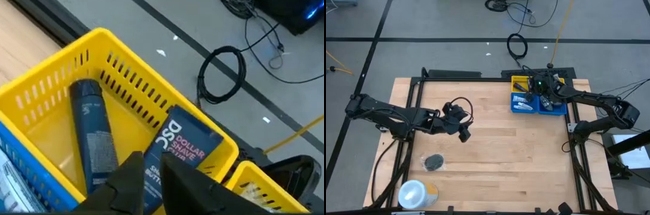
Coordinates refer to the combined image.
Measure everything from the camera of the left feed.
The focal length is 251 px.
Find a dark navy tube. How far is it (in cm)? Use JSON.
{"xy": [95, 141], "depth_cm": 19.4}
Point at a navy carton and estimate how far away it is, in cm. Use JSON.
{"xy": [193, 135], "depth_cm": 19.1}
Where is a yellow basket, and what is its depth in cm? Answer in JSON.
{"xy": [44, 82], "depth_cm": 18.9}
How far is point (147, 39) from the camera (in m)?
1.450
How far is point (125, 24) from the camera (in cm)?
145.7
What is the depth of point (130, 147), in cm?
22.7
